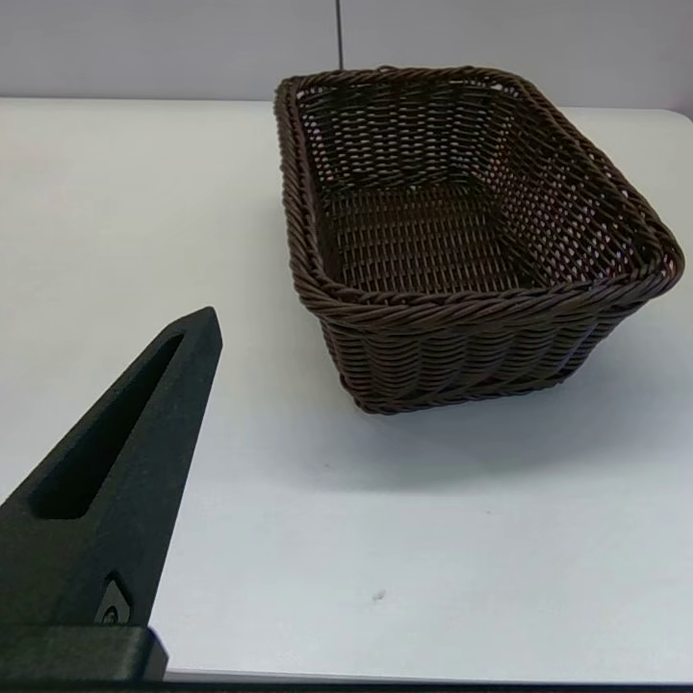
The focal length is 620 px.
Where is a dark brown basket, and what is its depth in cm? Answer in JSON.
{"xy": [482, 246], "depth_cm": 50.0}
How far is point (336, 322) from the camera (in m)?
0.298
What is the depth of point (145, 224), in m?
0.537
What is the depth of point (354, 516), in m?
0.326
